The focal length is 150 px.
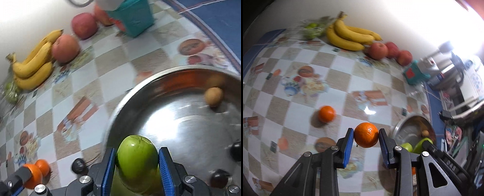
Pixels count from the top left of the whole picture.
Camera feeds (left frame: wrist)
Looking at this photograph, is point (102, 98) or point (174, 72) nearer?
point (174, 72)

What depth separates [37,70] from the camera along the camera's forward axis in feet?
1.247

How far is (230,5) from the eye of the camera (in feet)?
0.805

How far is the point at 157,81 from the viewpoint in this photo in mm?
200

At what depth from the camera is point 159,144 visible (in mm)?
190

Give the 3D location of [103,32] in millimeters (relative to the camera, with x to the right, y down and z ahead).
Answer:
(-49, -175, 375)

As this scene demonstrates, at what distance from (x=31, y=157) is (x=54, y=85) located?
18.7 centimetres

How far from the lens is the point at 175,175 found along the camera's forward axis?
0.075 metres

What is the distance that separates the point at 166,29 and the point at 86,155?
28.9cm

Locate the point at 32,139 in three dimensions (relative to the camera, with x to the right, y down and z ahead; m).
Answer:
(-0.224, 0.097, 0.317)

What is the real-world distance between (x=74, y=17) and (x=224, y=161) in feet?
1.517

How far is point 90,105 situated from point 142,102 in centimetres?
10.8

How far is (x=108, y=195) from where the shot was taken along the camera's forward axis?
0.242ft

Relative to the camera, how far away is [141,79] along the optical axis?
0.247m

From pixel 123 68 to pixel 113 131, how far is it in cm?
13.0

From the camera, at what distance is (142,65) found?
0.261 meters

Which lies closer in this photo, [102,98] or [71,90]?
[102,98]

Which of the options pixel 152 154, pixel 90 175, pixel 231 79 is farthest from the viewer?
pixel 231 79

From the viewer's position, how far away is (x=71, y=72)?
13.62 inches

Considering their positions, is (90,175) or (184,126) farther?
(184,126)

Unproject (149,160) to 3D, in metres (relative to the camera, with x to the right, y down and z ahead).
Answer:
(0.022, 0.049, 0.107)

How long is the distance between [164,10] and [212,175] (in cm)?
36.2

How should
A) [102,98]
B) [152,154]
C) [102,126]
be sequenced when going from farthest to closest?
[102,98]
[102,126]
[152,154]
